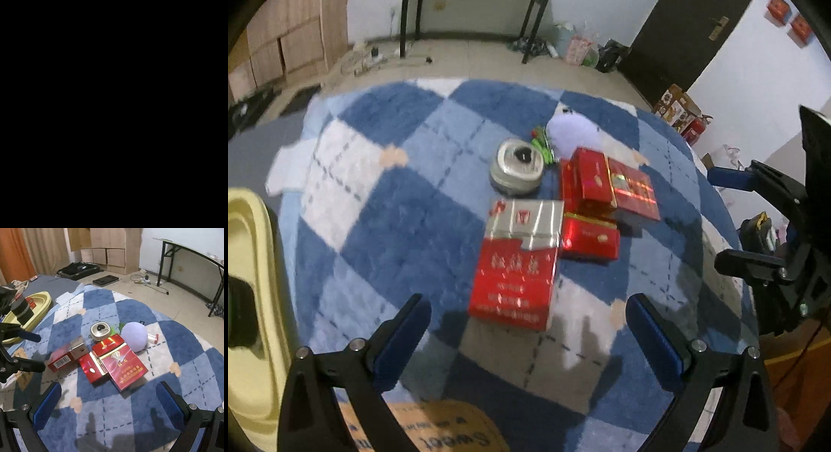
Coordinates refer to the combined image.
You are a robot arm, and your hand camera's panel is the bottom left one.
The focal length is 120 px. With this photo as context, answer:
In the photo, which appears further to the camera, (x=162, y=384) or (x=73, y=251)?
(x=73, y=251)

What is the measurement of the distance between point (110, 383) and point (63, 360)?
105 millimetres

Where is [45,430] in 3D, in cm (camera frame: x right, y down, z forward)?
(-13.6, 18.6, 16.0)

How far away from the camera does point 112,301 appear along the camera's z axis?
14.59 inches

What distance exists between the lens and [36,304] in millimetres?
461

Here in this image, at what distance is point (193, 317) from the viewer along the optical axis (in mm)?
1134

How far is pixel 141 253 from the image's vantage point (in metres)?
1.587

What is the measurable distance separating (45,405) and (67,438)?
0.161 meters

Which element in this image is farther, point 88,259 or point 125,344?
point 88,259

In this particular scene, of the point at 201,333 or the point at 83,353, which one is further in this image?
the point at 201,333

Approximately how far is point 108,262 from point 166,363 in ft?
6.565

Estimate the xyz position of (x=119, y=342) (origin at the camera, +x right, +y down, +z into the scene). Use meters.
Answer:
(0.013, 0.005, 0.211)

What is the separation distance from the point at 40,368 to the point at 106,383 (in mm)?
125

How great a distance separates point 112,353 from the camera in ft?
0.659

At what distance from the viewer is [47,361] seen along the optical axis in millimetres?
268

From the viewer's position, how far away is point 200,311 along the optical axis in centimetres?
119.1

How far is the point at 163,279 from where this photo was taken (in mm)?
1664

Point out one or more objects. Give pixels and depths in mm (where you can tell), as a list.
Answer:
- dark cylinder (22, 310): 324 mm
- yellow tray (39, 309)
- flat red box (122, 365): 189 mm
- black folding table (196, 251)
- lilac ball (135, 336): 233 mm
